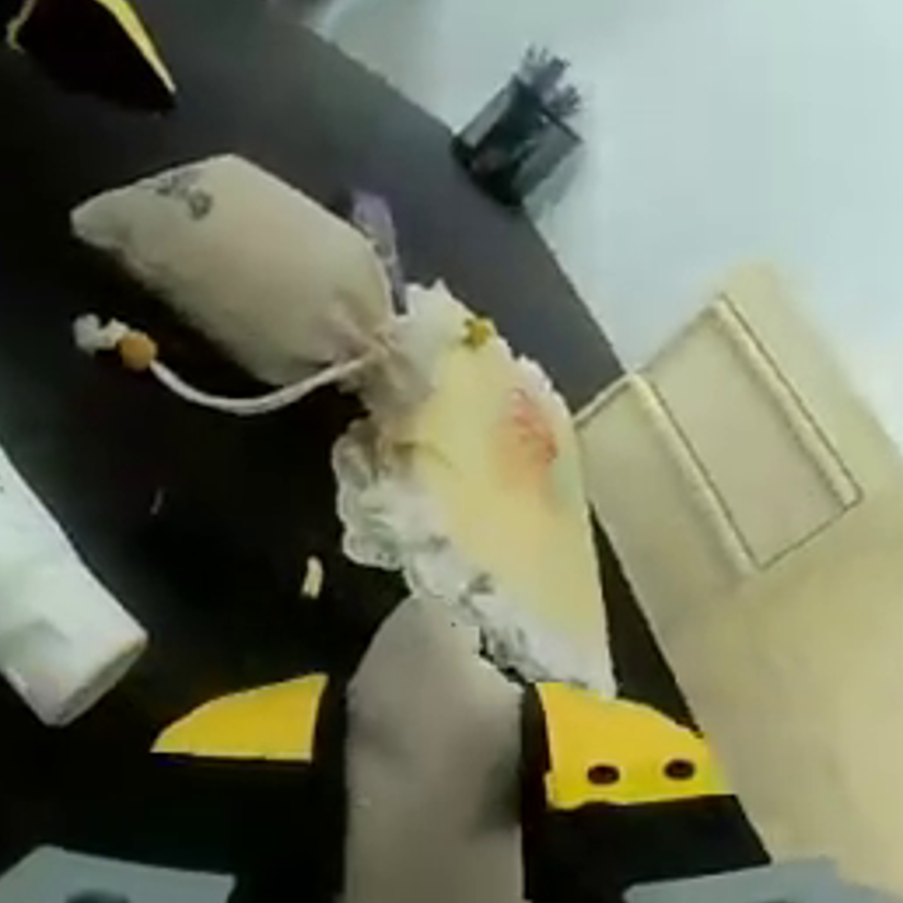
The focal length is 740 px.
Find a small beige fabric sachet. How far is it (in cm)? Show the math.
Location: (236, 250)
Opposite edges: (150, 179), (366, 351)
Apparent span = √((366 − 150)² + (351 − 179)²) = 276 px
Physical span ≈ 8.9 cm
Depth = focal length × physical span ÷ apparent span = 740 × 8.9 ÷ 276 = 23.9 cm
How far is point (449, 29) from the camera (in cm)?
96.0
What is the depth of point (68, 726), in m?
0.121
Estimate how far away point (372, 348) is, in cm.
24.1
